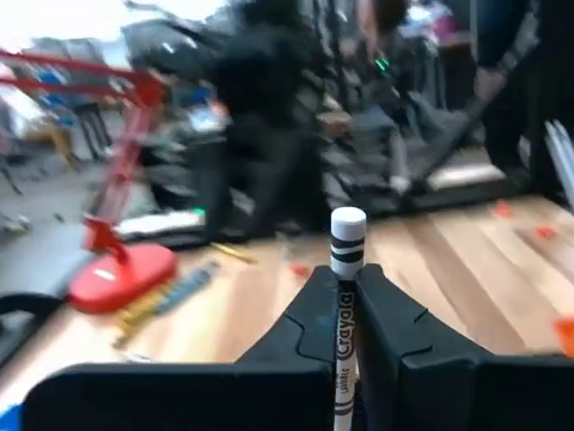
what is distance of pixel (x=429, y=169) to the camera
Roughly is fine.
23 in
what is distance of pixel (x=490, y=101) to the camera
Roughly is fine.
21 in
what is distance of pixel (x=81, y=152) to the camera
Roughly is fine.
224 in
